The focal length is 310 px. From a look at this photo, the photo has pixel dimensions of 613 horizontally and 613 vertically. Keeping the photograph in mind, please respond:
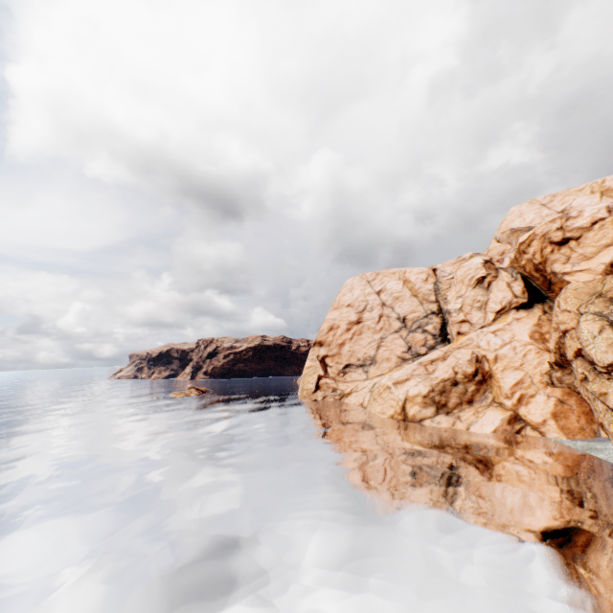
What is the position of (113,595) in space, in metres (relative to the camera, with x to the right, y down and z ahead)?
(-7.19, 10.75, 11.41)

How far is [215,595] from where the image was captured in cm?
1120

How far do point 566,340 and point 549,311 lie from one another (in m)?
13.9

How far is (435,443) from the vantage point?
1093 inches

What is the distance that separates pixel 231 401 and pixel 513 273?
51.3 meters

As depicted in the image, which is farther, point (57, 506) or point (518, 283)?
point (518, 283)

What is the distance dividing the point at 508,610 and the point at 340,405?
128ft

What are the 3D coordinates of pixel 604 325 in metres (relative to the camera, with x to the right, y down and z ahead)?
(23.64, 1.48, 24.28)

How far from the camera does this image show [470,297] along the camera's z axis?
1905 inches

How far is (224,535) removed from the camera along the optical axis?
1486 cm

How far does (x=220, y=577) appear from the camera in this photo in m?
12.1

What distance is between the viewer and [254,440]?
3122 centimetres

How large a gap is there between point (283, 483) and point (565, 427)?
26.7 m

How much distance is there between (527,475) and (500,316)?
89.5 ft

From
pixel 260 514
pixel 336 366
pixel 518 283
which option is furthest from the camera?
pixel 336 366

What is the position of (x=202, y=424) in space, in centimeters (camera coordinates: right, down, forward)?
(-1321, 1504, 3897)

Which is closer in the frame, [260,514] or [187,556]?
[187,556]

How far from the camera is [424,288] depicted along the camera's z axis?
6303 cm

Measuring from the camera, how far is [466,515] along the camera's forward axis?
1577cm

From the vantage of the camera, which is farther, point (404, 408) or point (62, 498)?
point (404, 408)

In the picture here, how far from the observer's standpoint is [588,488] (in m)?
18.4

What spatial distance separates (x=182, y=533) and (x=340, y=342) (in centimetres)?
5349

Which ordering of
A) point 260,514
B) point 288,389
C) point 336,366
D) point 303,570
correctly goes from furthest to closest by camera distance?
point 288,389 > point 336,366 > point 260,514 > point 303,570
